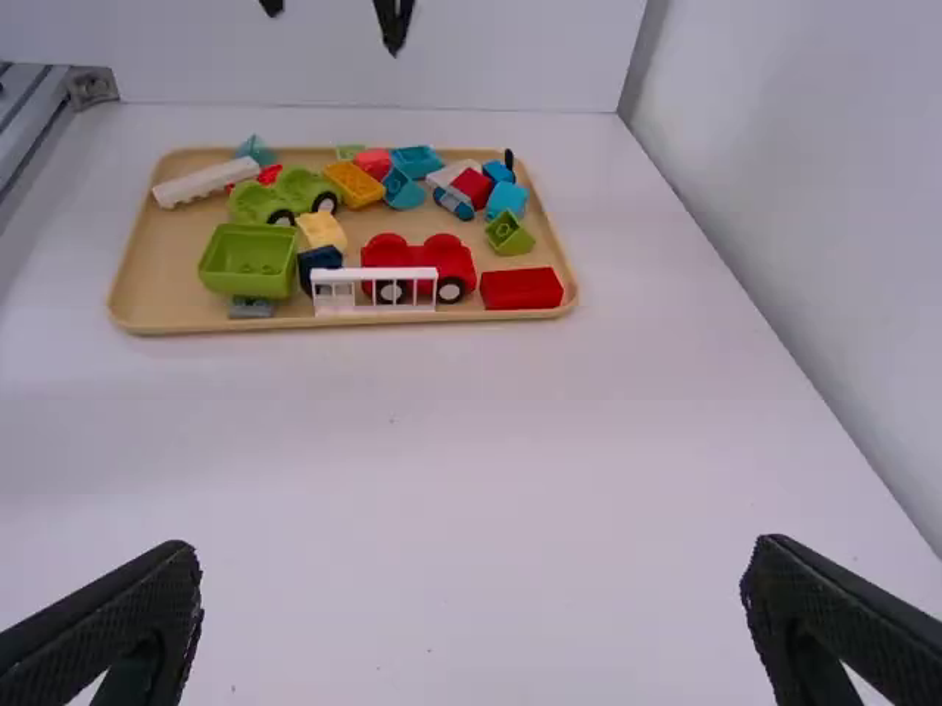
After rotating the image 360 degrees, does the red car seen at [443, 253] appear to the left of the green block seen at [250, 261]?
no
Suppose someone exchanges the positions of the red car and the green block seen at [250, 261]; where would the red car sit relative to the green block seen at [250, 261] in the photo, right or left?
left
